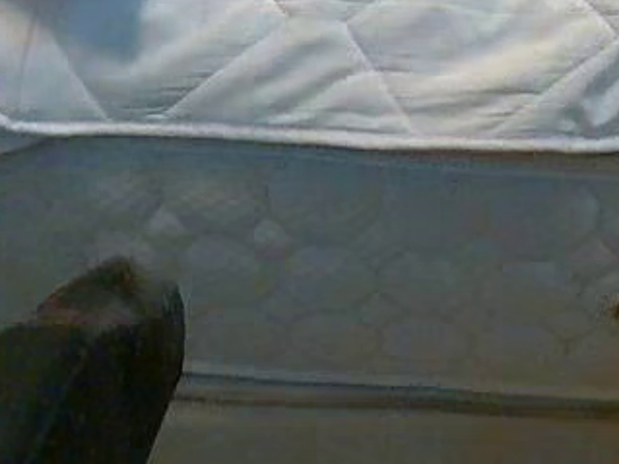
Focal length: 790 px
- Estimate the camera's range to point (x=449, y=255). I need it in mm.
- approximately 516 millimetres
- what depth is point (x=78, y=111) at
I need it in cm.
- approximately 48.6 centimetres
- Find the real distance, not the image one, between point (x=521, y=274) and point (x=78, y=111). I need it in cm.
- approximately 30.0 centimetres
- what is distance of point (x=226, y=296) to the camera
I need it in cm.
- approximately 57.4 centimetres
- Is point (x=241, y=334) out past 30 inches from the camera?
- no
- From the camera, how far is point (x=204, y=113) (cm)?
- approximately 47.8 centimetres
